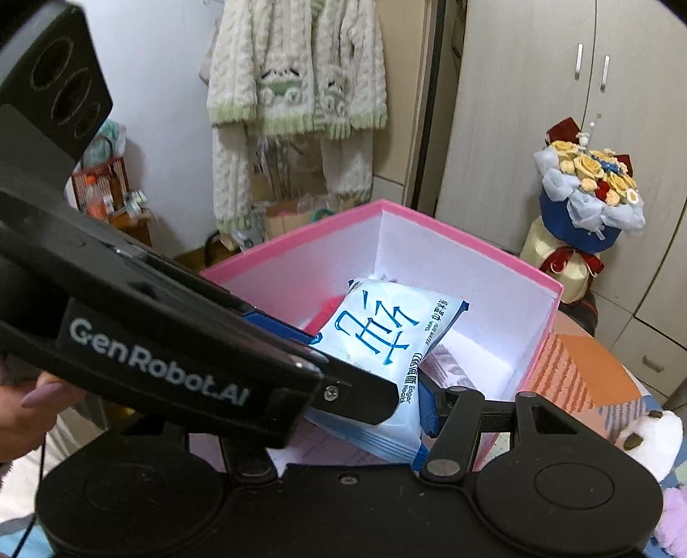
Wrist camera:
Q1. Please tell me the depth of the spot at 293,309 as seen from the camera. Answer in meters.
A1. 0.302 meters

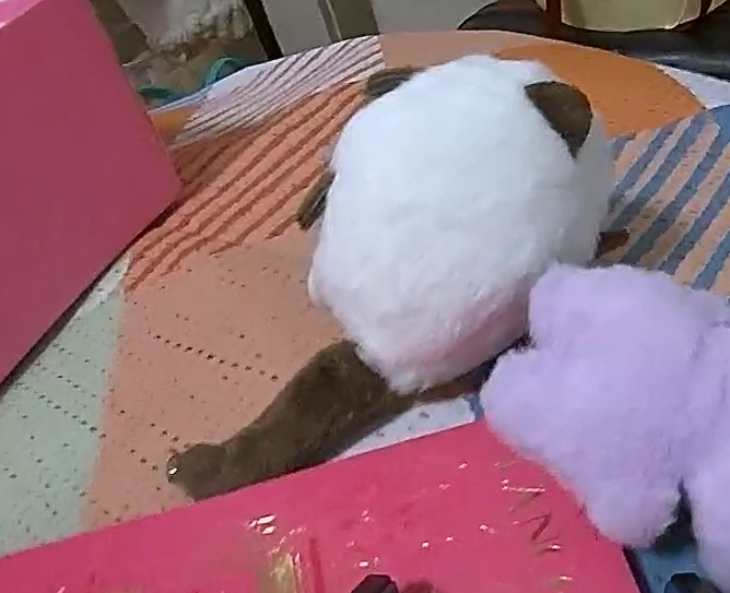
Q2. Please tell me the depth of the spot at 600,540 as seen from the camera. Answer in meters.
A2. 0.148 meters

